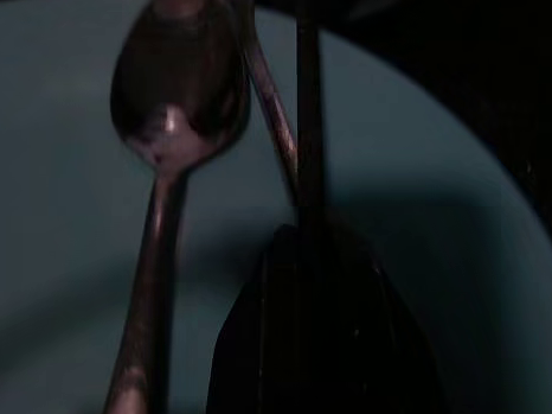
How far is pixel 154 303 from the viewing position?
10.0 centimetres

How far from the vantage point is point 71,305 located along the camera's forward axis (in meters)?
0.114

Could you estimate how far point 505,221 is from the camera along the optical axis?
125 mm

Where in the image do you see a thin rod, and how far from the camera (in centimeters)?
(307, 56), 12.7 centimeters

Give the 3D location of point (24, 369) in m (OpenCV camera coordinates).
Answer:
(-0.055, 0.035, 0.106)

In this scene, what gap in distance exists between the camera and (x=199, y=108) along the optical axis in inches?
4.60

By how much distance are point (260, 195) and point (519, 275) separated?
67 millimetres

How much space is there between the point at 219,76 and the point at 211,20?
0.017m

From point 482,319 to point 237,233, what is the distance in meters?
0.061

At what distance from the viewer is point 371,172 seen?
0.121 m

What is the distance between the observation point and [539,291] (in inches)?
4.60

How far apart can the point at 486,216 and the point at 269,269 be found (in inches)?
2.74

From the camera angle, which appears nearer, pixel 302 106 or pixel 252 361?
pixel 252 361

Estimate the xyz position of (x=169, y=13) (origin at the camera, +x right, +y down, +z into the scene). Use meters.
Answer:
(-0.028, -0.051, 0.124)

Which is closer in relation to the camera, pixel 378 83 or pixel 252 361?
pixel 252 361

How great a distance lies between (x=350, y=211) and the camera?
117 millimetres

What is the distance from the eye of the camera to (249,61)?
0.127 meters
